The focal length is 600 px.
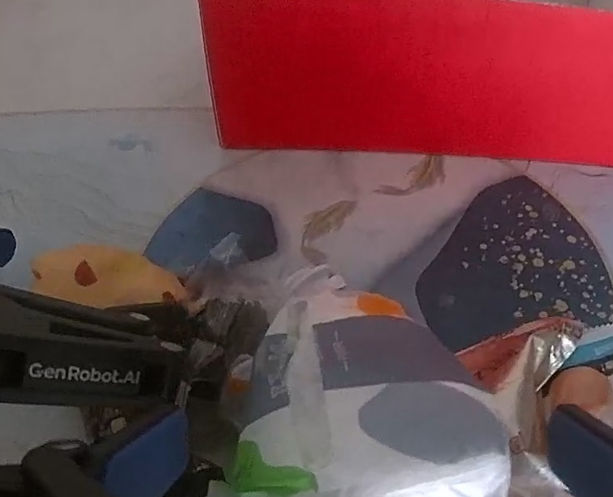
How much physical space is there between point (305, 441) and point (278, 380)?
2.3 centimetres

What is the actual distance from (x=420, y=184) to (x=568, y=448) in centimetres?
24.6

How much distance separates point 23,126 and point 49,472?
407mm

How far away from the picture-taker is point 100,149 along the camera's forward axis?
38.9cm

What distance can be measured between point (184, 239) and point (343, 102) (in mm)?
117

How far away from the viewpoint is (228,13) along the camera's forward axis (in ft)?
0.991

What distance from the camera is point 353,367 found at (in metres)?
0.142

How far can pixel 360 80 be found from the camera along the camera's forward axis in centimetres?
32.4

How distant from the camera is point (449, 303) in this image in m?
0.279

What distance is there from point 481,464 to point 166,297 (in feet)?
0.508

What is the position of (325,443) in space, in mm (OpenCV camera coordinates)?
(4, 42, 125)

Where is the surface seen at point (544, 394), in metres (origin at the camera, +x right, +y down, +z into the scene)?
(0.090, 0.056, 0.213)

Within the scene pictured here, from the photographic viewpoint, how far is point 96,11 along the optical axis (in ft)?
1.852

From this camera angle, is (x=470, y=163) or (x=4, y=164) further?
(x=4, y=164)

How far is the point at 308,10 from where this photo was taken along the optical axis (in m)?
0.295

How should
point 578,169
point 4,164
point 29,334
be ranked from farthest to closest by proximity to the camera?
1. point 4,164
2. point 578,169
3. point 29,334

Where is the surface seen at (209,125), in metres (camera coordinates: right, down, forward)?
(-0.065, -0.082, 0.396)

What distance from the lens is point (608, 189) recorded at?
1.083 ft

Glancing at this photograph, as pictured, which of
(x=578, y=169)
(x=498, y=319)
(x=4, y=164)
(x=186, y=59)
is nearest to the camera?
(x=498, y=319)

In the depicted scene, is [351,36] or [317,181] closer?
[351,36]

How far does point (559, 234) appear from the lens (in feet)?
1.005

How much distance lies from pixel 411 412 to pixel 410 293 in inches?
6.37

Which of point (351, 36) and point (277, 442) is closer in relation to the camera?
point (277, 442)
